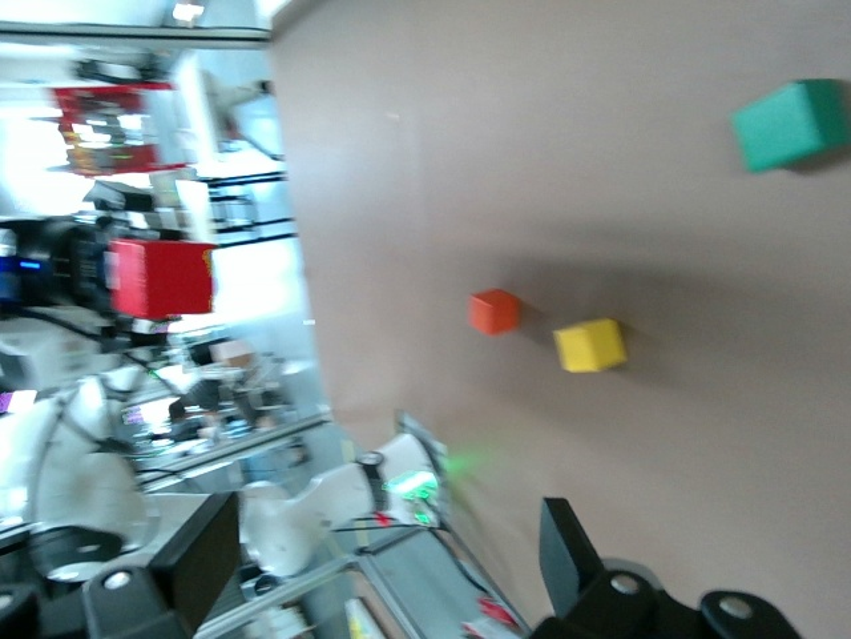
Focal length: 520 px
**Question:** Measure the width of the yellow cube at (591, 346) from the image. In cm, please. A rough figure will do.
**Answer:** 7 cm

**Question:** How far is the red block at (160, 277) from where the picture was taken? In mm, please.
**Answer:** 363 mm

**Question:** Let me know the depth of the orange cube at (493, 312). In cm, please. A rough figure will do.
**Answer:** 73 cm

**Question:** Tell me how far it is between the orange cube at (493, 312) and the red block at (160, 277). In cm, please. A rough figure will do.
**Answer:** 47 cm

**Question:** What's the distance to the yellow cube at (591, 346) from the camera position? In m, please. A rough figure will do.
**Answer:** 0.58 m

